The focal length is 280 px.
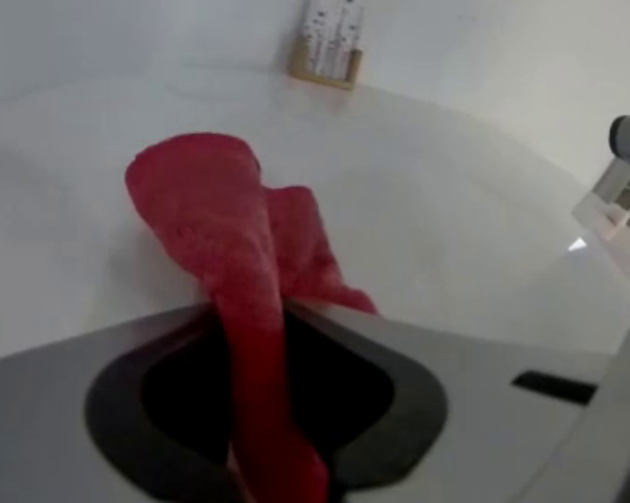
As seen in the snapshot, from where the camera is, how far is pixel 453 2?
329 mm

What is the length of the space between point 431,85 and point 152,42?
1.582ft

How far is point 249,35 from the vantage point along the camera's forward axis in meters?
0.295

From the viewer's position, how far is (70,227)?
113mm

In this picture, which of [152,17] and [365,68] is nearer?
[152,17]

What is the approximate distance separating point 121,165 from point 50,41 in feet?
1.074

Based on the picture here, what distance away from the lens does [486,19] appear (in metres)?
0.365

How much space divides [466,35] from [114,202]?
1.928 ft

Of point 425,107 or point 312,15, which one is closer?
point 312,15

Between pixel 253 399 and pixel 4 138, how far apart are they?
235mm

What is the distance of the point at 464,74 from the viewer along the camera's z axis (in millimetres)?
443

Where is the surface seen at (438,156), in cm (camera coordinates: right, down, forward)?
(15.8, -11.0, 32.8)

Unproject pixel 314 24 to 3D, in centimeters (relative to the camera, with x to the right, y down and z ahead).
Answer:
(1.3, -31.2, 30.3)

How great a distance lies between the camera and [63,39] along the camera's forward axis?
201 mm

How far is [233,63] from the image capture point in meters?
0.318

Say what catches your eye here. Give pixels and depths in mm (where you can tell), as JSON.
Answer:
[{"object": "small wooden holder", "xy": [301, 68], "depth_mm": 337}, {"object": "red cloth", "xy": [228, 233]}]

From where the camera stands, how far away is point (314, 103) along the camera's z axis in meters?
0.306

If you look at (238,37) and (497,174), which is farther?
(497,174)
